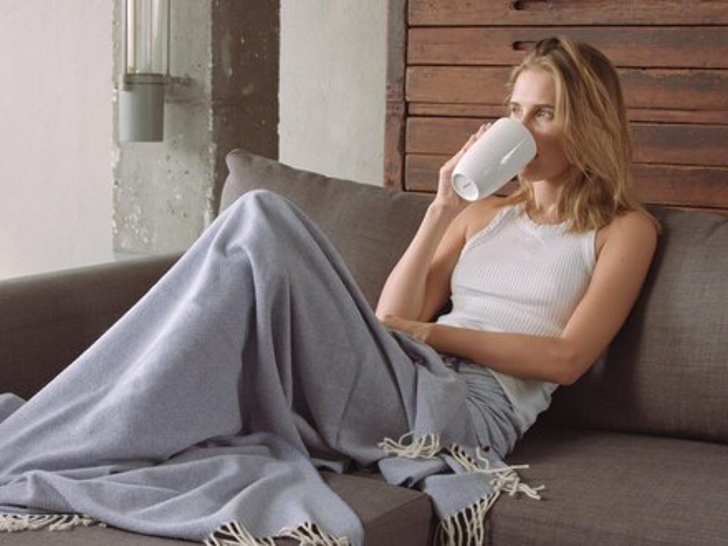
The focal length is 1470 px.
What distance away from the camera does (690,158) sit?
366 cm

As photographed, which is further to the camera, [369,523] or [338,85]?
[338,85]

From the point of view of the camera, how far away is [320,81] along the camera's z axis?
496cm

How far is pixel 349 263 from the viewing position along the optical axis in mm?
2530

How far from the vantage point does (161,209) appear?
3972mm

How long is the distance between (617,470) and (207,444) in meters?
0.58

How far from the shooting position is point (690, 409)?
2.25 m

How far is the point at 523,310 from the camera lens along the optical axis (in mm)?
2365

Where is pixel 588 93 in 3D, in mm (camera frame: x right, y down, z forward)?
(361, -289, 2383)

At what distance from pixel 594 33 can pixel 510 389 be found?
1.63 metres

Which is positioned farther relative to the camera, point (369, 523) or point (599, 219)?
point (599, 219)

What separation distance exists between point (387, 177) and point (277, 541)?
7.50 feet

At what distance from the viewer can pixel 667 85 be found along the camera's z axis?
3.64 m

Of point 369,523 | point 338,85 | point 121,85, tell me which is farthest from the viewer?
point 338,85

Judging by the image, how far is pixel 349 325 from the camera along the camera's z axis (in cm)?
210

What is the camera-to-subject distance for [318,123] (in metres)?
4.97

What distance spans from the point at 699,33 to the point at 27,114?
2.92 m

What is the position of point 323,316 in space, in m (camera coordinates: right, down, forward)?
(-0.06, 0.06, 2.09)

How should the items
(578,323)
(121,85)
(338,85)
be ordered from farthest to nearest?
(338,85) → (121,85) → (578,323)

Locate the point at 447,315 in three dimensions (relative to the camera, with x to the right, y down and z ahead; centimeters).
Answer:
(14, 7, 244)

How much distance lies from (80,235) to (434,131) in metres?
2.10

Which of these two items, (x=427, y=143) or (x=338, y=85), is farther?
(x=338, y=85)

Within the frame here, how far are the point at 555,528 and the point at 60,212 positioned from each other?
399cm
